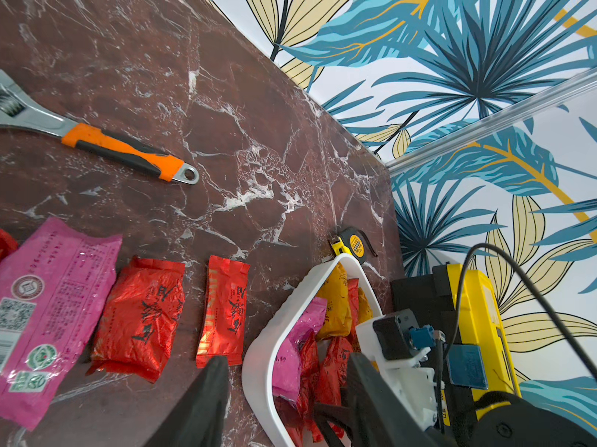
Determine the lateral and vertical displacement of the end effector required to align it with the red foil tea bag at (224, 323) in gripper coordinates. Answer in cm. Left 6.8 cm, down 12.8 cm
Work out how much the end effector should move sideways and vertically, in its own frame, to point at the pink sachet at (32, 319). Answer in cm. Left 16.7 cm, down 3.9 cm
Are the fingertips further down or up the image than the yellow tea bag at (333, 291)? Down
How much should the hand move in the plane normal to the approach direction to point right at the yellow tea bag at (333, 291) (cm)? Right 6.6 cm, down 14.8 cm
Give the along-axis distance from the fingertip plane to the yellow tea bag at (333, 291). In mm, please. 207 mm
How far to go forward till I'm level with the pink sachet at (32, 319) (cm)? 5.8 cm
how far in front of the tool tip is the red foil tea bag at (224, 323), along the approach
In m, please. 0.136 m
